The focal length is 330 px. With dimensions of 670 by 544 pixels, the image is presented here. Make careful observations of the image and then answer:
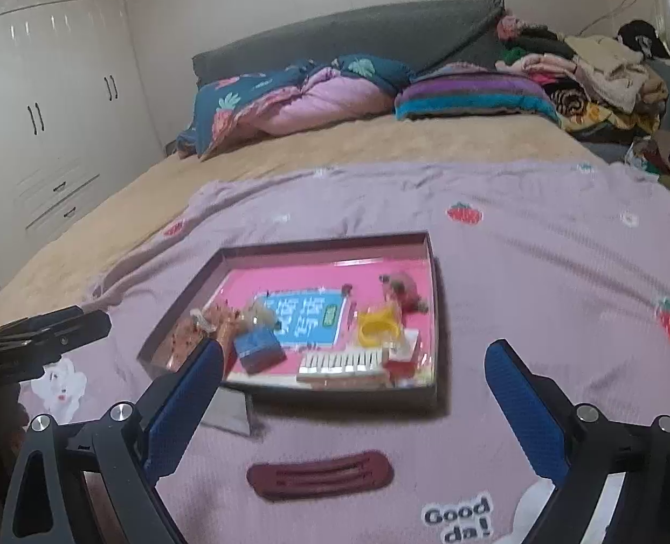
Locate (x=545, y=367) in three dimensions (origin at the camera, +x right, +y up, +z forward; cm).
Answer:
(18.1, -8.6, 23.7)

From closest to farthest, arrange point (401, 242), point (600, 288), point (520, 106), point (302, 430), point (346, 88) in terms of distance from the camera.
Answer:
point (302, 430), point (600, 288), point (401, 242), point (520, 106), point (346, 88)

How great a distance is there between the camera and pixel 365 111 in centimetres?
127.3

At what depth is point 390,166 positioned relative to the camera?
27.48 inches

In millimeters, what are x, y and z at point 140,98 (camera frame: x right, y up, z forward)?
(-1767, 1503, 2273)

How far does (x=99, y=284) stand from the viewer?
50.4 centimetres

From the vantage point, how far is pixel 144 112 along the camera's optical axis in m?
2.342

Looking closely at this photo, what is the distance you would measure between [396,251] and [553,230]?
227 mm

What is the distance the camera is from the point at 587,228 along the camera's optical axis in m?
0.365

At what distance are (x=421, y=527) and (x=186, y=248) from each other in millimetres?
536

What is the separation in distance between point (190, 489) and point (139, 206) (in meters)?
1.030

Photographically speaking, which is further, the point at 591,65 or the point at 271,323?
the point at 591,65

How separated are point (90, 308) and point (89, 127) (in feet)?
7.585

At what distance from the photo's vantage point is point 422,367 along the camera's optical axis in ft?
0.917

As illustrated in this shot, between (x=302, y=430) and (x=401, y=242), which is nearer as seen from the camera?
(x=302, y=430)

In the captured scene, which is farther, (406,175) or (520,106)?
(520,106)

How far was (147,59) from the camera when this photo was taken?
6.885ft

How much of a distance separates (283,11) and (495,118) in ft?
5.833

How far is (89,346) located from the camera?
15.86 inches

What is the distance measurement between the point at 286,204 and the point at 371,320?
0.399m

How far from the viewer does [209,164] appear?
4.061 feet

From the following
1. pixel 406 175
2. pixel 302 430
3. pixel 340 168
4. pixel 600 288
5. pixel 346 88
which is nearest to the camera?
pixel 302 430

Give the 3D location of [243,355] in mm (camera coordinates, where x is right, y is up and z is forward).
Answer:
(-89, -81, 307)
